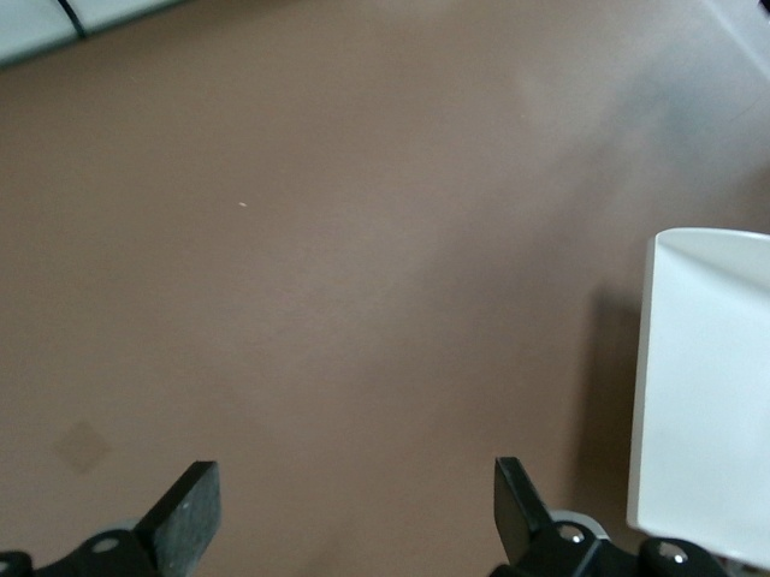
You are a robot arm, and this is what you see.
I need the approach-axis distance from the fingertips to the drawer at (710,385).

24.5 cm

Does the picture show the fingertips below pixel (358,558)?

no

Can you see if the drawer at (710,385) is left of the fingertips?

no

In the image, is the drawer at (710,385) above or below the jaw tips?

above

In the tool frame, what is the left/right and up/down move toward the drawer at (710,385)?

right by 29.6 cm; down by 4.1 cm

